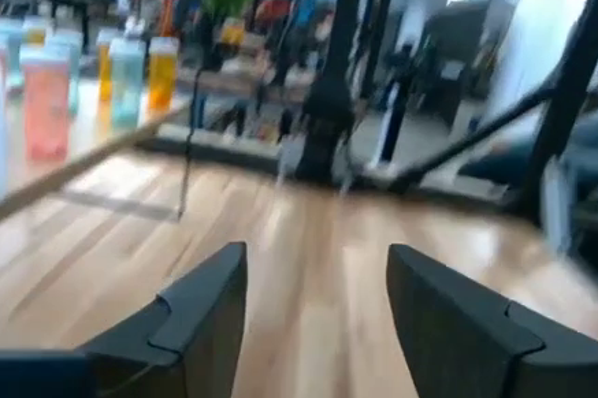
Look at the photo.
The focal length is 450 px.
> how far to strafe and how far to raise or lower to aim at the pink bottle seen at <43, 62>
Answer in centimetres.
left: 14.6, then up: 3.8
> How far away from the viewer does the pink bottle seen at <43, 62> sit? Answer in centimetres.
24.6
